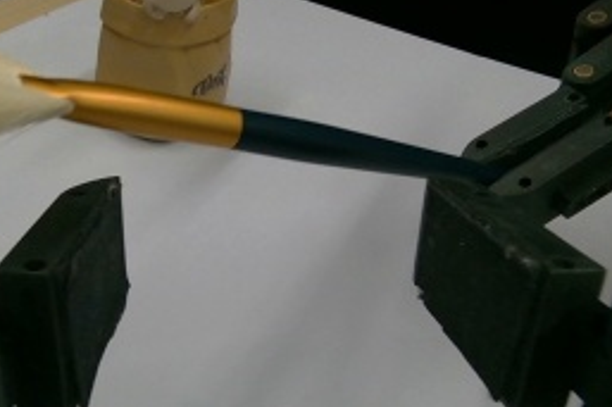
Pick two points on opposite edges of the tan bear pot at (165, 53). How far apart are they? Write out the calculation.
Physical span ≈ 6.7 cm
Opposite edges: (104, 20), (229, 34)
Span in pixels = √((229 - 104)² + (34 - 20)²) = 126 px
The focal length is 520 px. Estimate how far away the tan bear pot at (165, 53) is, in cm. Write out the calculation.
Depth = focal length · physical span / span in pixels = 520 · 6.7 / 126 = 27.7 cm
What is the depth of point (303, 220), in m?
0.273
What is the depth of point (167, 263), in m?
0.242
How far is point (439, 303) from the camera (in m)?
0.094
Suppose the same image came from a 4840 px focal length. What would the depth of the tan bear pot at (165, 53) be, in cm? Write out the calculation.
Depth = focal length · physical span / span in pixels = 4840 · 6.7 / 126 = 257.4 cm
